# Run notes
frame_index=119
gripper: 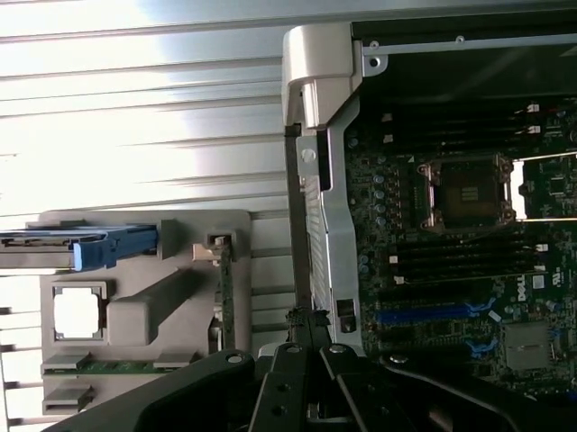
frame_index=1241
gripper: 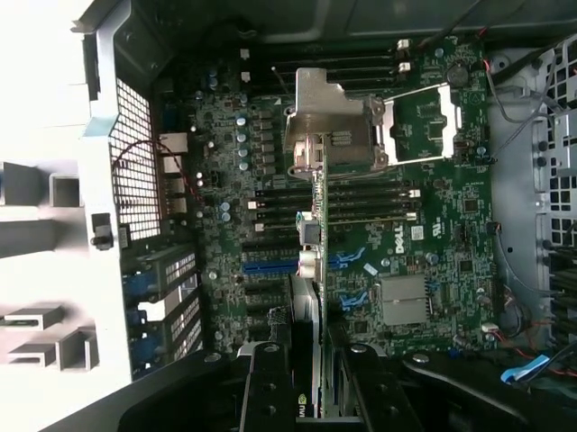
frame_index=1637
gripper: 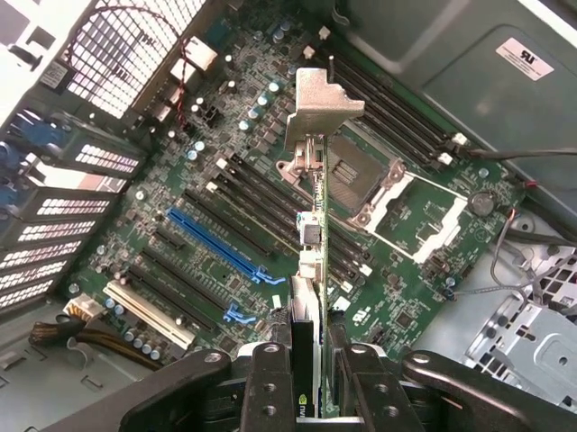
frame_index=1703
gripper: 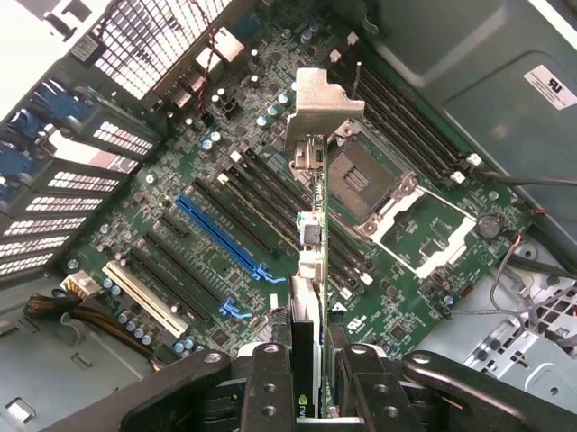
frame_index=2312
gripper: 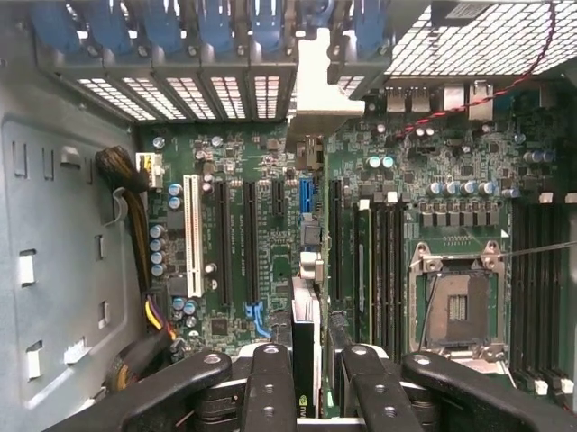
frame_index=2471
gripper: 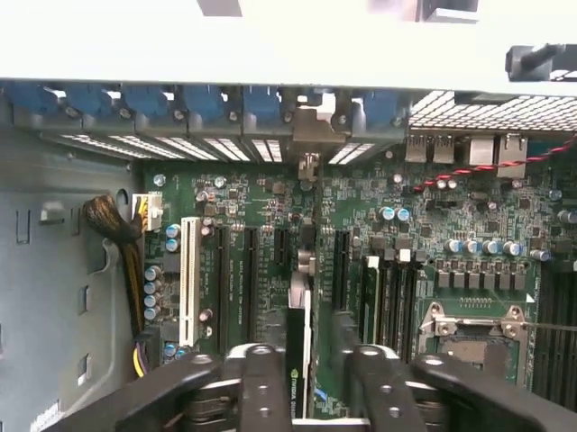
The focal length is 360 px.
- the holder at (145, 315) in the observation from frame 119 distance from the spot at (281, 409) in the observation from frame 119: 17.6 cm
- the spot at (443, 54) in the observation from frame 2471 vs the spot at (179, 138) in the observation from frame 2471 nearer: The spot at (443, 54) in the observation from frame 2471
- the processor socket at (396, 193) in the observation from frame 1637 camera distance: 29.8 cm
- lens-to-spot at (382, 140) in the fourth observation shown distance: 30.7 cm
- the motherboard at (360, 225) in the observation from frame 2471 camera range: 24.3 cm
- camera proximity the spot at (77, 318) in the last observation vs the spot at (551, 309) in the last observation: The spot at (77, 318) in the last observation
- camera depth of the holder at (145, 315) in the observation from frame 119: 22.7 cm
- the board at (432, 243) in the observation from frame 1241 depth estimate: 34.0 cm
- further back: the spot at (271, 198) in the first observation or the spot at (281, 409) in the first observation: The spot at (271, 198) in the first observation
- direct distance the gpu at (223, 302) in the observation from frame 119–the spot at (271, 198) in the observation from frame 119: 12.3 cm
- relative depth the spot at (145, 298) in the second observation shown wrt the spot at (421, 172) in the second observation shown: -10.8 cm
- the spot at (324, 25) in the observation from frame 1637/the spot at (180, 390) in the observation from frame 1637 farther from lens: The spot at (324, 25) in the observation from frame 1637
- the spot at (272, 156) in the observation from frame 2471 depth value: 20.3 cm
